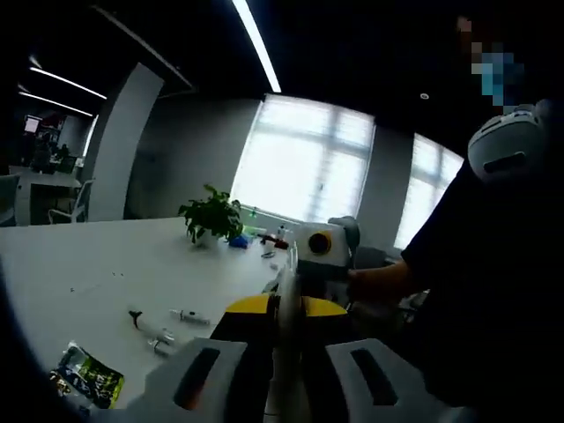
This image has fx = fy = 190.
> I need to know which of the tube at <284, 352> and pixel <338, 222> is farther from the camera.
Pixel <338, 222>.
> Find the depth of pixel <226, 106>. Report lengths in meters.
2.64 meters.
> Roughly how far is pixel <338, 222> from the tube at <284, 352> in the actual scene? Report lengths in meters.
0.18 meters.
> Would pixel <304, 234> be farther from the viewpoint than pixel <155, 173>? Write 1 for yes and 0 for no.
0
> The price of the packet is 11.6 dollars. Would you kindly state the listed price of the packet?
The listed price of the packet is 11.6 dollars.
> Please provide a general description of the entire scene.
A white table holds a green potted plant, a shiny packet, several slender tube-like items and other small objects. A person in dark clothing stands at the right beside a white device, and the jaws of a gripper are visible at the bottom. Bright windows and linear ceiling lights illuminate the otherwise dim room.
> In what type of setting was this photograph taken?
An indoor office-like room.
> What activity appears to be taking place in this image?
A person appears to be using a hand-held gripper device to handle items on a table.
